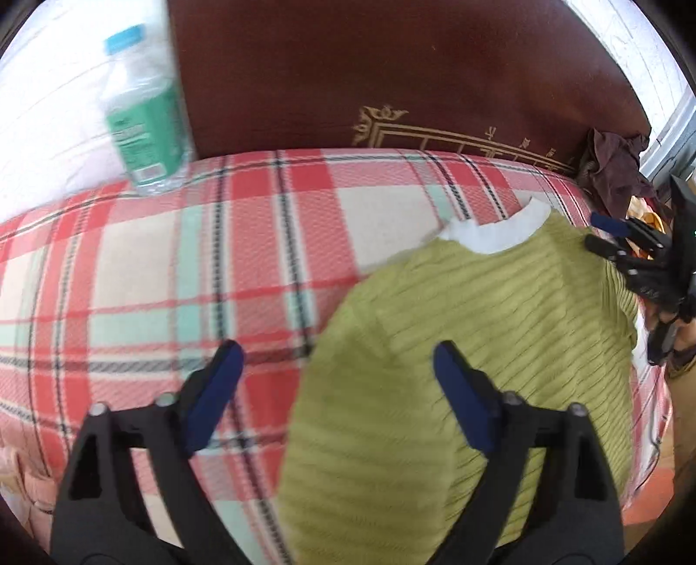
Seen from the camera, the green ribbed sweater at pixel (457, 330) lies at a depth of 15 centimetres.
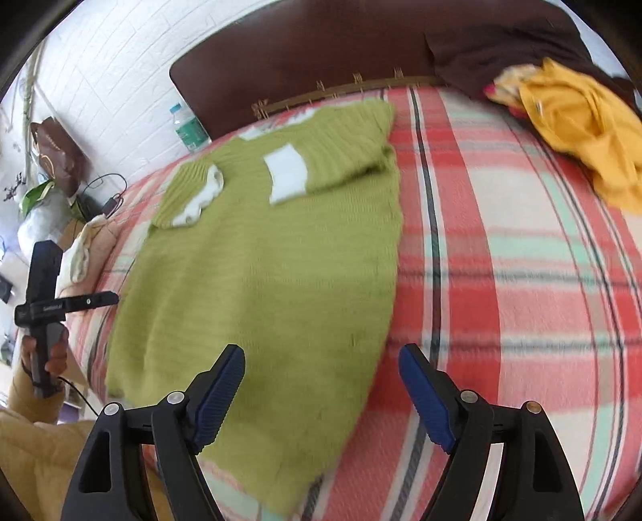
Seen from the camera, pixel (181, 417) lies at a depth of 6 centimetres.
